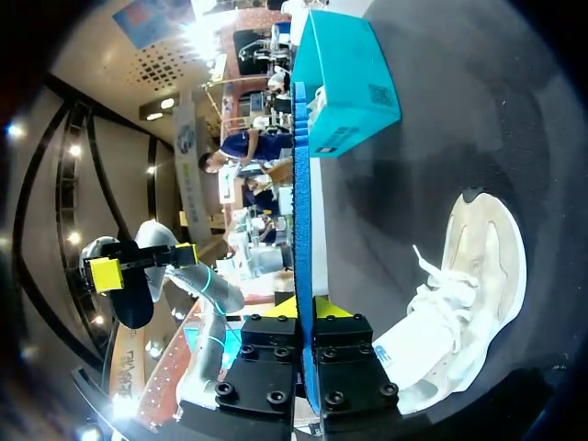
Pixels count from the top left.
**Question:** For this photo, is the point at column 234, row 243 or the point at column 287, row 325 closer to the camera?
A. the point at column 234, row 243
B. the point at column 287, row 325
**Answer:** B

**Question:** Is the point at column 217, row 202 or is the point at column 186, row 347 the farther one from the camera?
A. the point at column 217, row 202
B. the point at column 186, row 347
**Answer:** A

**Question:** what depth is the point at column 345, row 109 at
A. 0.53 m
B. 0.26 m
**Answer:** B

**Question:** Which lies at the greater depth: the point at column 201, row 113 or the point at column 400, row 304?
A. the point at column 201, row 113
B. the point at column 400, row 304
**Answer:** A

